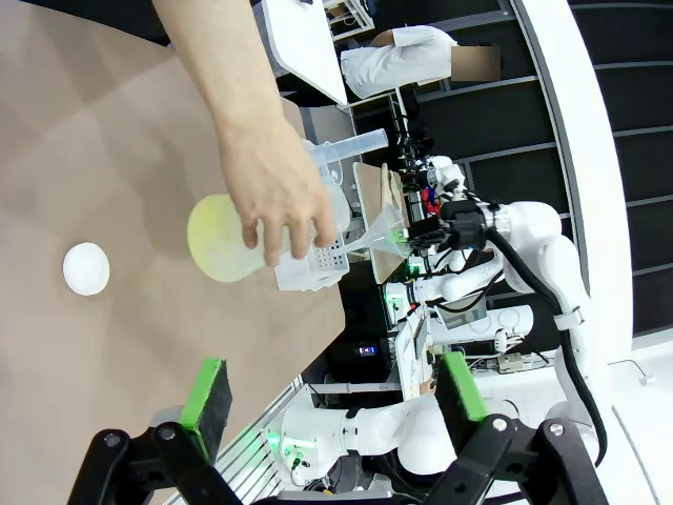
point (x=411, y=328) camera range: 211 cm
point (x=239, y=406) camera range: 53 cm
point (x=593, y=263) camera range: 385 cm
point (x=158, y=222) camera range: 44 cm
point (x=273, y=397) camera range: 62 cm
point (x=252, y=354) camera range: 59 cm
